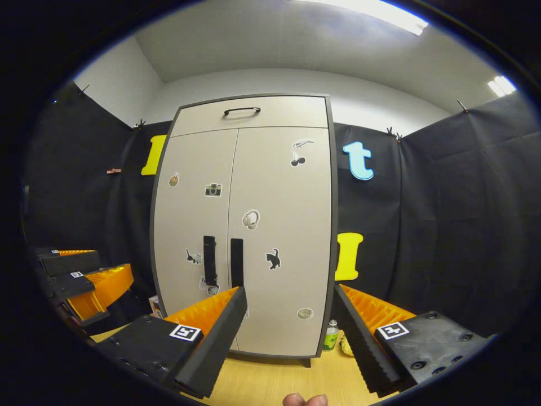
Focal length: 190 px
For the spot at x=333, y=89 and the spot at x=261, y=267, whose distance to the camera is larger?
the spot at x=333, y=89
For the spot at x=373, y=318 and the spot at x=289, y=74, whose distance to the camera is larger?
the spot at x=289, y=74
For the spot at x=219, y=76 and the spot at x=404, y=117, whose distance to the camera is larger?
the spot at x=219, y=76
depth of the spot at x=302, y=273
39.3 cm
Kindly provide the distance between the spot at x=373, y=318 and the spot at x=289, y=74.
213.3 cm
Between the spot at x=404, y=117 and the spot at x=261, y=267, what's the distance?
185.8 cm
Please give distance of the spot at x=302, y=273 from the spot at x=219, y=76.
202.5 cm
